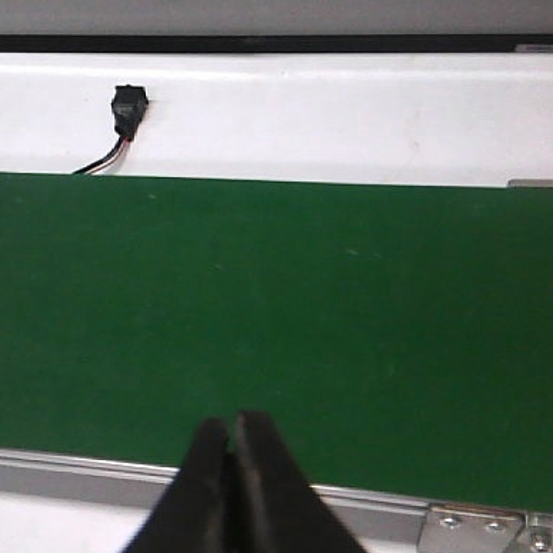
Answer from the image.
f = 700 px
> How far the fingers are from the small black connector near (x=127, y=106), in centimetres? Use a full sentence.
The distance separating the small black connector near (x=127, y=106) from the fingertips is 39.5 centimetres.
